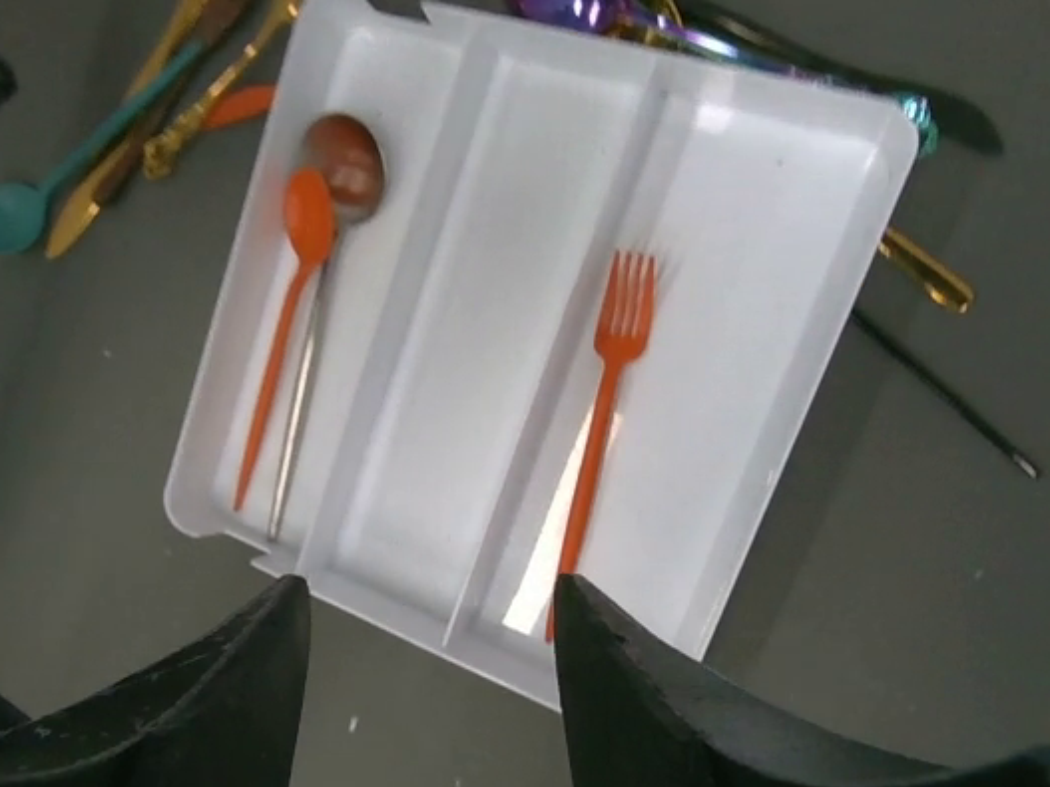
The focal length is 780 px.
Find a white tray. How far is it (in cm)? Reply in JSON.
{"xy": [544, 150], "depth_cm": 35.3}
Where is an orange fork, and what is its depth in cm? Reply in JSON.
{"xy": [624, 323], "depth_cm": 34.3}
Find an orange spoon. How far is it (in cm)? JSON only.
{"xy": [305, 200], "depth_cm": 36.8}
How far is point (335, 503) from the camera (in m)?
0.392
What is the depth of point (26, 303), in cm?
46.3
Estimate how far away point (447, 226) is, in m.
0.371
